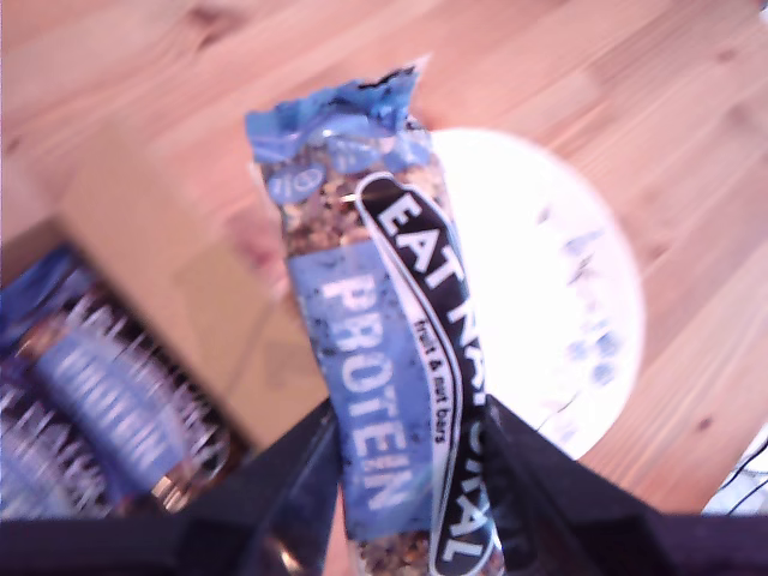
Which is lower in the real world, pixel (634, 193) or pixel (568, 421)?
It's pixel (634, 193).

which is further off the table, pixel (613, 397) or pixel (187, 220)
It's pixel (187, 220).

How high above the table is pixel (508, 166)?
It's 2.7 centimeters up.

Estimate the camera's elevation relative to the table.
The camera is at 30.2 centimeters.

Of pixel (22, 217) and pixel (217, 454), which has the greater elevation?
It's pixel (217, 454).

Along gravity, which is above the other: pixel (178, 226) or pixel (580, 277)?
It's pixel (178, 226).

